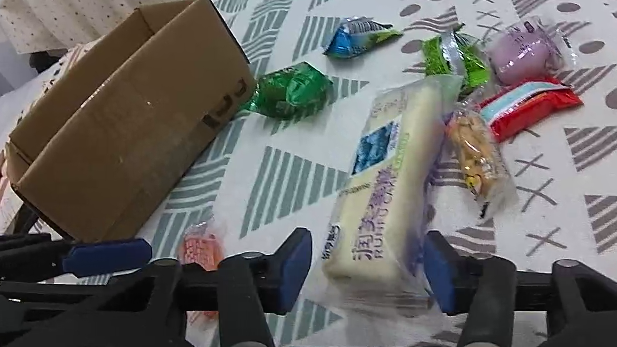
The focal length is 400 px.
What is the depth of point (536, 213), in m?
0.174
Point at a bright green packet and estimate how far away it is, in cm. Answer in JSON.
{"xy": [451, 51], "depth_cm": 23.4}
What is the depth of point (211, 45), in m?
0.280
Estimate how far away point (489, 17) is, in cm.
28.0
